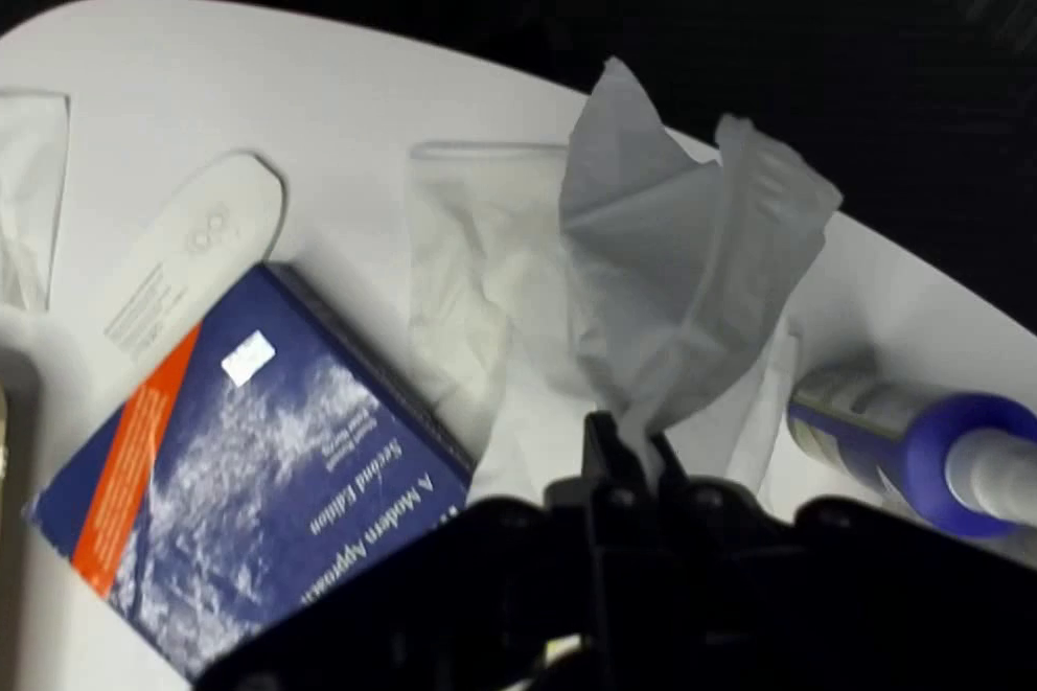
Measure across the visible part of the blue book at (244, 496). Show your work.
True size ≈ 18.3 cm
Endpoints: (123, 615), (380, 365)
Apparent size = sqrt((380 - 123)^2 + (615 - 365)^2) = 359 px
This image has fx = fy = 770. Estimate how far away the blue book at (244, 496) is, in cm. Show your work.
Depth = focal length * true size / apparent size = 770 * 18.3 / 359 = 39.3 cm
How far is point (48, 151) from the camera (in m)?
0.428
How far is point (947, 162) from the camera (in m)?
1.086
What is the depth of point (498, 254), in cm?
41.2
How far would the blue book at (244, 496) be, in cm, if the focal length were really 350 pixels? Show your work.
Depth = focal length * true size / apparent size = 350 * 18.3 / 359 = 17.8 cm
